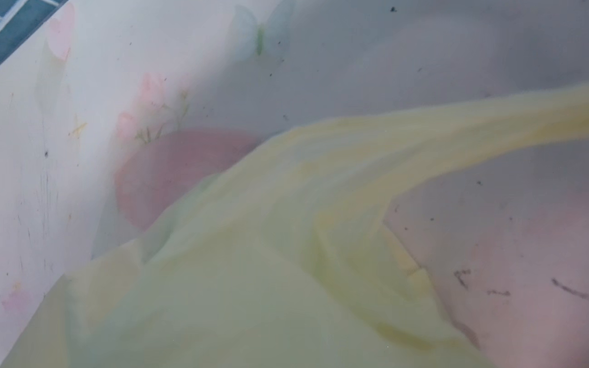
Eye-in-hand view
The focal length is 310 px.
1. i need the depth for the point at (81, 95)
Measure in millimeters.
256 mm.
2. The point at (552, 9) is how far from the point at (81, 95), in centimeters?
31 cm.
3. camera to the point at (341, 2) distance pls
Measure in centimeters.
16 cm.
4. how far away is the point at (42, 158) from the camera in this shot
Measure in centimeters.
29 cm.
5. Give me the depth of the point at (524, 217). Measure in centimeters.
13 cm.
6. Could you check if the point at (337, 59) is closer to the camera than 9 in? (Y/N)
Y.
